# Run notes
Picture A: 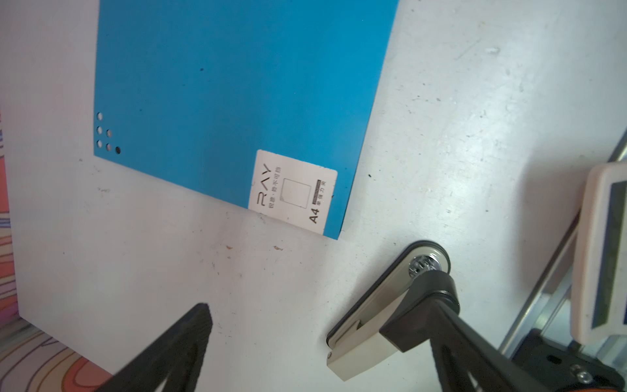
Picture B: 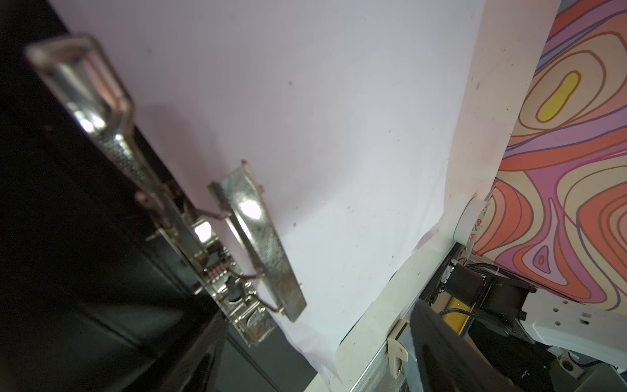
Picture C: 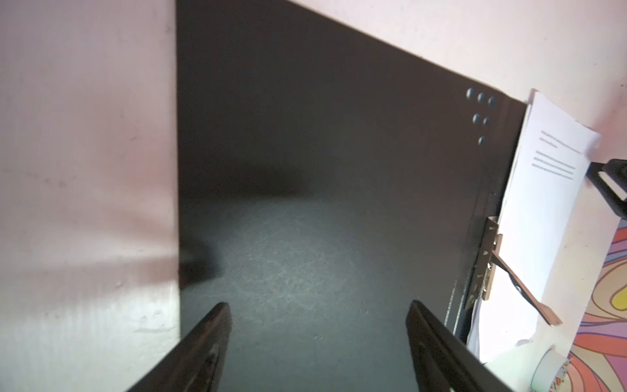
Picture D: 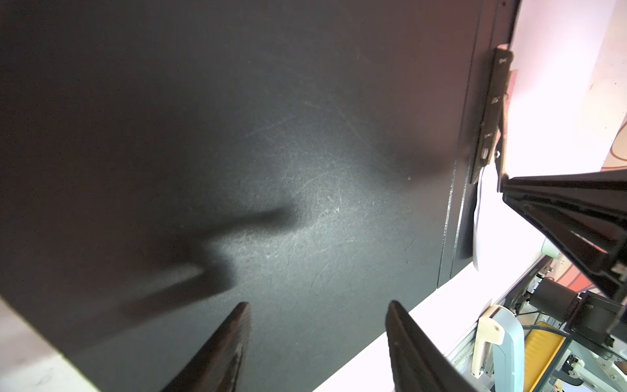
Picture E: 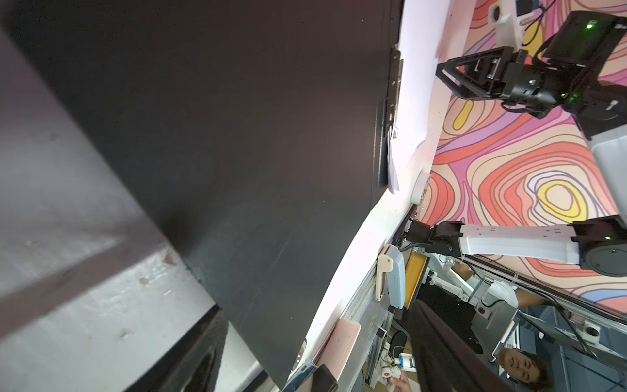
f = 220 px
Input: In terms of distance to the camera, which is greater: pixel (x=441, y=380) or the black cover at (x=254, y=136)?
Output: black cover at (x=254, y=136)
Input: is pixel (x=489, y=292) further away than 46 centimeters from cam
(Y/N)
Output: Y.
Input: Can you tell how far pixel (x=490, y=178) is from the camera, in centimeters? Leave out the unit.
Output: 73.5
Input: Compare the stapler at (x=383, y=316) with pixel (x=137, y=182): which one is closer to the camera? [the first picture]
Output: stapler at (x=383, y=316)
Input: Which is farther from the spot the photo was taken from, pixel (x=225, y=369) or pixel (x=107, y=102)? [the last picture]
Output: pixel (x=225, y=369)
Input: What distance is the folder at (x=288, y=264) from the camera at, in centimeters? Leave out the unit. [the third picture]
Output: 12.7
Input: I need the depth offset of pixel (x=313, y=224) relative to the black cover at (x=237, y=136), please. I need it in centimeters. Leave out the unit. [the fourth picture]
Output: 3.2
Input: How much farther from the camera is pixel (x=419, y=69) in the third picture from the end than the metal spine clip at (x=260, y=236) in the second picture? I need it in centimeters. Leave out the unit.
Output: 7.2
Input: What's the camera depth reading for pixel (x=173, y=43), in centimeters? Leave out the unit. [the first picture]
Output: 22.0
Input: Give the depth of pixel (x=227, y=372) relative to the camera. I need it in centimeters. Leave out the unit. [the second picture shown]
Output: 11.4
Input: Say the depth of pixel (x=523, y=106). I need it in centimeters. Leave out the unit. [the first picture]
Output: 16.9
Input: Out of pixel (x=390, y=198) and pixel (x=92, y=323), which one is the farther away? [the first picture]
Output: pixel (x=92, y=323)
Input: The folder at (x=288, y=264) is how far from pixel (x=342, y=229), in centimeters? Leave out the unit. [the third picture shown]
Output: 4.0
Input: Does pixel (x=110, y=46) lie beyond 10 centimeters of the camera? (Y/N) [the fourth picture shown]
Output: N.
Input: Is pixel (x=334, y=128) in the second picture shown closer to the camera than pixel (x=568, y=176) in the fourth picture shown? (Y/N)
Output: Y.
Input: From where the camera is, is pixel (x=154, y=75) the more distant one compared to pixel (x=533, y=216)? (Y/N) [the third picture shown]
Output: N.
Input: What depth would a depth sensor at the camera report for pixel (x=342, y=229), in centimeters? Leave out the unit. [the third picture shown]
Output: 14.0
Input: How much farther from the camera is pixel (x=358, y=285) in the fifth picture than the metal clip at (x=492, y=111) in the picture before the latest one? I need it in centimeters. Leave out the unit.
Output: 26.5
